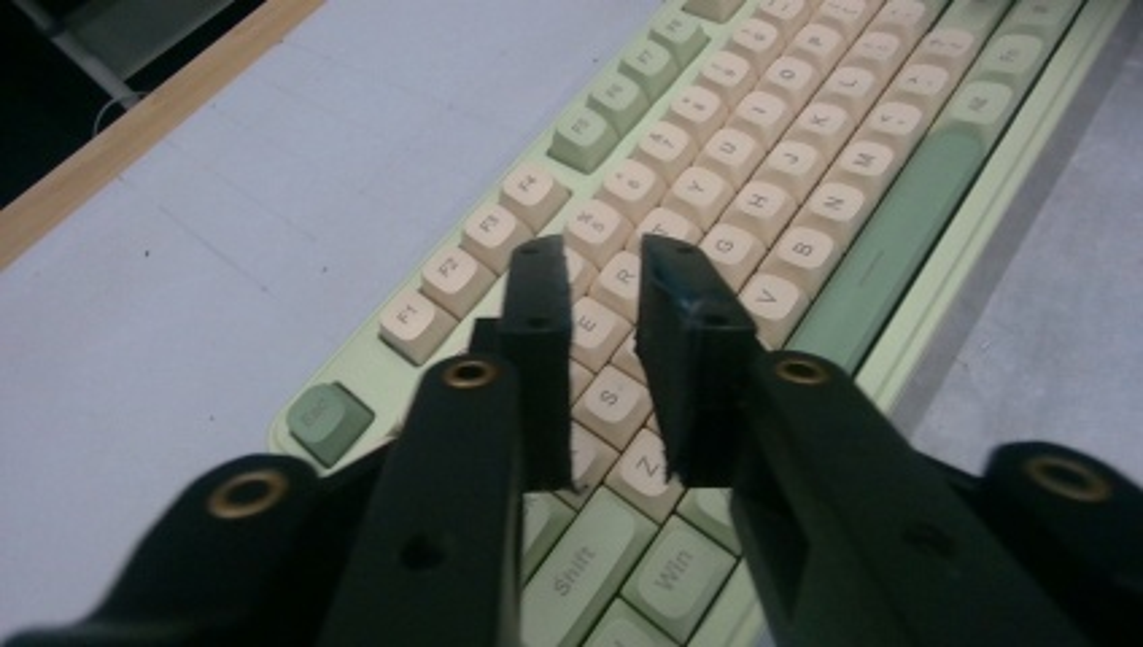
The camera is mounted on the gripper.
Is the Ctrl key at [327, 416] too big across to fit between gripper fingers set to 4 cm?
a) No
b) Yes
a)
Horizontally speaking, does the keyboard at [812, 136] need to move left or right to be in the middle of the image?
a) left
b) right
a)
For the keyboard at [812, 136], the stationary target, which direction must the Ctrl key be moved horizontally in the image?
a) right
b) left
a)
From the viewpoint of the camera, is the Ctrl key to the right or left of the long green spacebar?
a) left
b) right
a)
